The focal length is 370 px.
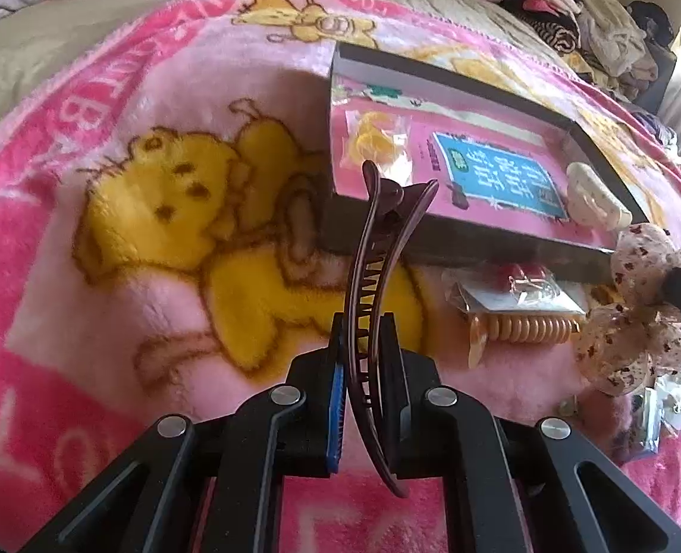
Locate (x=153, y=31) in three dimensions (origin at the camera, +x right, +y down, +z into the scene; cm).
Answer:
(-22.6, -27.8, 31.7)

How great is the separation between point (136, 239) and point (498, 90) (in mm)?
372

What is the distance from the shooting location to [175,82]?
0.257 meters

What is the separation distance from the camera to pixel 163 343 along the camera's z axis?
13.6cm

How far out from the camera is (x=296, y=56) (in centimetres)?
33.5

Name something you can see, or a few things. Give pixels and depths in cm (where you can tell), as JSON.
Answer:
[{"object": "long brown hair clip", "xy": [380, 264]}, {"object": "orange spiral hair tie", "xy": [523, 332]}, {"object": "shallow grey box", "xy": [482, 249], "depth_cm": 19.5}]

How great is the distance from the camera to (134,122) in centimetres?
22.9

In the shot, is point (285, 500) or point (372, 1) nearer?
point (285, 500)

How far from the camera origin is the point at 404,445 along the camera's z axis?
6.9cm

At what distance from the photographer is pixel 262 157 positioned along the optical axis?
8.93 inches

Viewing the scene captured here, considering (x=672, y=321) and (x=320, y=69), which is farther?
(x=320, y=69)

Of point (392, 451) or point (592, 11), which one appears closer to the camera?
point (392, 451)

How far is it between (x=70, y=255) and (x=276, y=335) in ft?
0.399

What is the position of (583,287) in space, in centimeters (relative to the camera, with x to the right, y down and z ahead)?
(18.3, 1.3, 23.4)

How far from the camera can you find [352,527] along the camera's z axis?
129 millimetres

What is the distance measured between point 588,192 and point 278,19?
430 millimetres

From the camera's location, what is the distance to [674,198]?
0.419 meters

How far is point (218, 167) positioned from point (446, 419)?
0.645 feet
